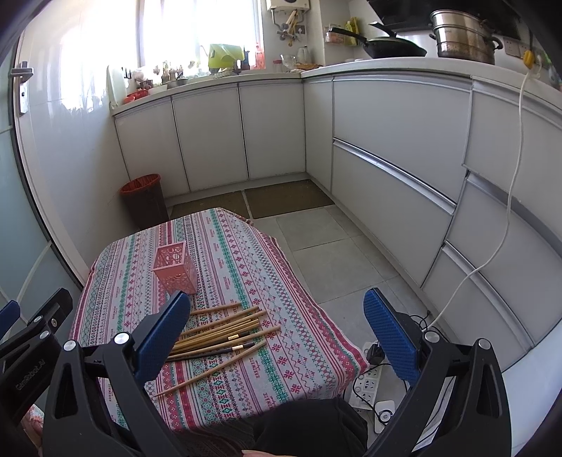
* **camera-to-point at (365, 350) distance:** 53 centimeters
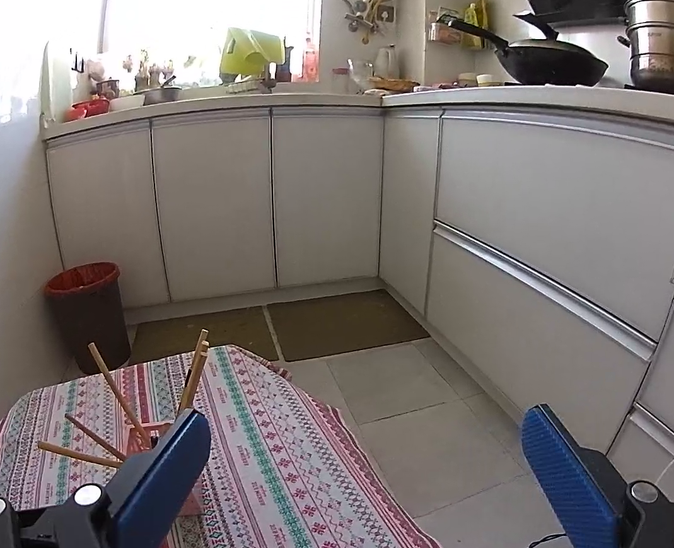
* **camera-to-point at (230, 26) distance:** 131 centimeters
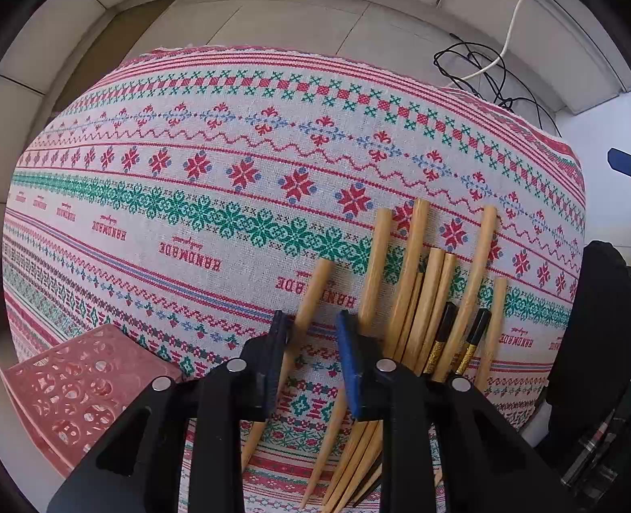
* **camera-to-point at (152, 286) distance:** 12 centimeters
